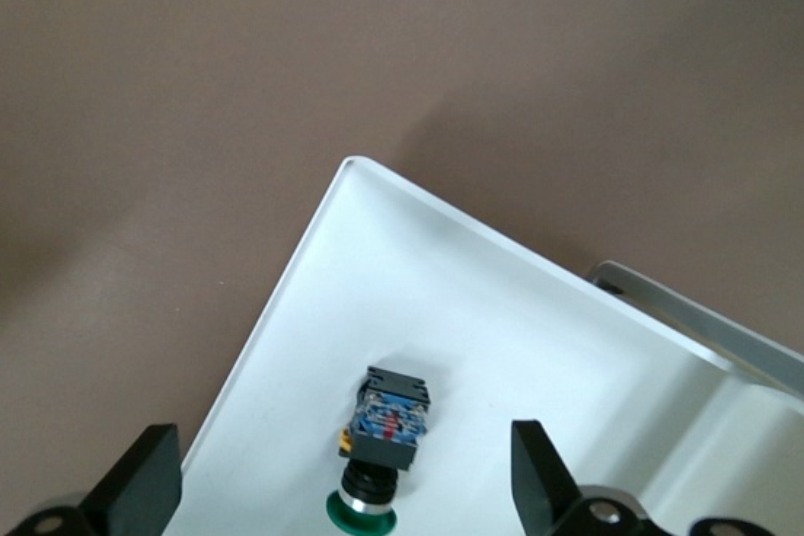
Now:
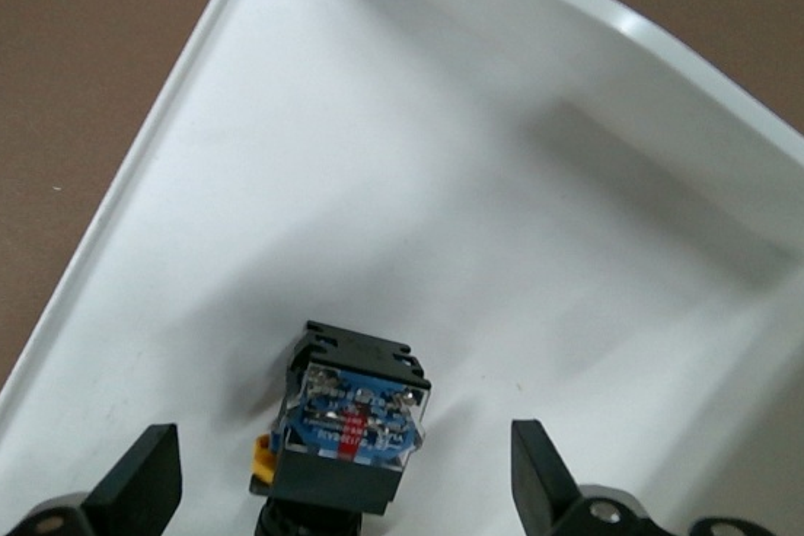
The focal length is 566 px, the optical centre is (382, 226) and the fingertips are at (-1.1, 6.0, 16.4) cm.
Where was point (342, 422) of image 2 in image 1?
[384, 420]
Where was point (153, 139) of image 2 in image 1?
[290, 273]
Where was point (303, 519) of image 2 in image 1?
[366, 471]
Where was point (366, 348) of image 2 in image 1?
[398, 382]
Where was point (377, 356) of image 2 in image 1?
[404, 386]
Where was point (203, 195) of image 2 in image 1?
[313, 302]
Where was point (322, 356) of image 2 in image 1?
[374, 385]
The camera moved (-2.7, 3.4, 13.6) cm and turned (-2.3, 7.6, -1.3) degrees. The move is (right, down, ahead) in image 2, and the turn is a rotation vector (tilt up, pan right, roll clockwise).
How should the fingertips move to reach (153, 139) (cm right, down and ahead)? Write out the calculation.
In image 1: (290, 273)
Lens distortion: small
With the camera's turn undone = (290, 273) rotated by (2.3, -7.6, 1.3) degrees = (210, 248)
Disparity in y = 248 − 139 = 109 px
Pixels from centre = 248 − 226 = 22 px
Depth = (focal length × move down − pixels from centre × move ahead) / disparity = (566 × 3.4 − 22 × 13.6) / 109 = (1924.4 − 299.2) / 109 = 1625.2 / 109 = 14.9 cm
Right of the camera = (x − centre x) × depth / focal length = (153 − 382) × 14.9 / 566 = -6.0 cm
Down from the camera = (y − centre y) × depth / focal length = (139 − 226) × 14.9 / 566 = -2.3 cm
Offset = (right, down, depth) − fingertips = (-6.0, -2.3, 14.9) − (-1.1, 6.0, 16.4) = (-4.9, -8.3, -1.5) cm
Between the fingers? no
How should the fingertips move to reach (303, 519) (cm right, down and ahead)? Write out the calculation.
In image 1: (366, 471)
Lens distortion: small
With the camera's turn undone = (366, 471) rotated by (2.3, -7.6, 1.3) degrees = (286, 446)
Disparity in y = 446 − 519 = -73 px
Pixels from centre = 446 − 226 = 220 px
Depth = (focal length × move down − pixels from centre × move ahead) / disparity = (566 × 3.4 − 220 × 13.6) / (-73) = (1924.4 − 2992) / (-73) = -1067.6 / (-73) = 14.6 cm
Right of the camera = (x − centre x) × depth / focal length = (303 − 382) × 14.6 / 566 = -2.0 cm
Down from the camera = (y − centre y) × depth / focal length = (519 − 226) × 14.6 / 566 = 7.6 cm
Offset = (right, down, depth) − fingertips = (-2.0, 7.6, 14.6) − (-1.1, 6.0, 16.4) = (-0.9, 1.6, -1.8) cm
Between the fingers? maybe
